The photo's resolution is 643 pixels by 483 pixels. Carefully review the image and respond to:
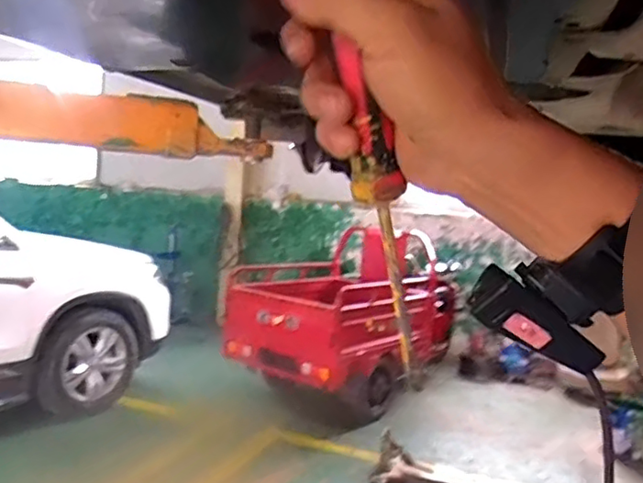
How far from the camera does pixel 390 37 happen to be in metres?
0.26

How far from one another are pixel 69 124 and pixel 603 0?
878 mm

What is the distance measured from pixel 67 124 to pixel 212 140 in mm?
256

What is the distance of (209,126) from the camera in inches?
45.07

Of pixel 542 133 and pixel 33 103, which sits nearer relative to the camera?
pixel 542 133

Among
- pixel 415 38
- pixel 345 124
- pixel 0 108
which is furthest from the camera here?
pixel 0 108

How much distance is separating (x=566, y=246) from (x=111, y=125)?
0.95 m

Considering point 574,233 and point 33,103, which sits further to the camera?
point 33,103

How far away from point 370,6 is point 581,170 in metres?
0.12

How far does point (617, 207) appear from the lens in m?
0.28

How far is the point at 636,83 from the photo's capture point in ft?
3.06

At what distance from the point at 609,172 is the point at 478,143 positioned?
0.06m

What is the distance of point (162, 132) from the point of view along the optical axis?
3.643 feet

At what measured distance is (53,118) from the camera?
41.51 inches

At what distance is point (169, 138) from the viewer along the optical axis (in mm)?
1118

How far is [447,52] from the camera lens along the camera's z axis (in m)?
0.26

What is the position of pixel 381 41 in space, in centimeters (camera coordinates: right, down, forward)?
(2.5, -8.4, 25.8)

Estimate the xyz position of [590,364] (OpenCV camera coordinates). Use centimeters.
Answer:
(14.0, 6.4, 32.2)

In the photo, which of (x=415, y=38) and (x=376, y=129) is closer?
(x=415, y=38)

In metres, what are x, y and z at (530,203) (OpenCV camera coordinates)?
(0.095, -0.017, 0.280)

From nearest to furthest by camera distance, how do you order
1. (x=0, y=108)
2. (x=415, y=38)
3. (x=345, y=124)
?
(x=415, y=38) < (x=345, y=124) < (x=0, y=108)

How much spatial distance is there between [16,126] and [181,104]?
0.935 ft

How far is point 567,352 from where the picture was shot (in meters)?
0.32
